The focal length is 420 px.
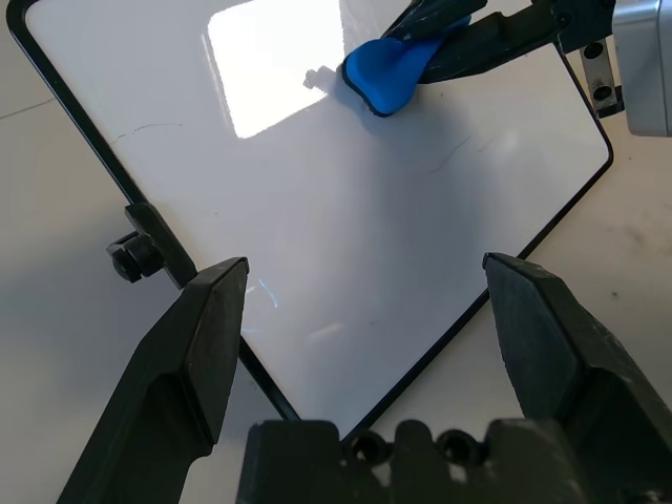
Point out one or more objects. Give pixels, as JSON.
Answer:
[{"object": "board", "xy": [316, 210]}, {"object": "eraser", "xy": [387, 74]}, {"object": "black side knob", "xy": [131, 257]}]

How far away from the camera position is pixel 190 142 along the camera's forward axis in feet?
0.36

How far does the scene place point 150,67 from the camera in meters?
0.11
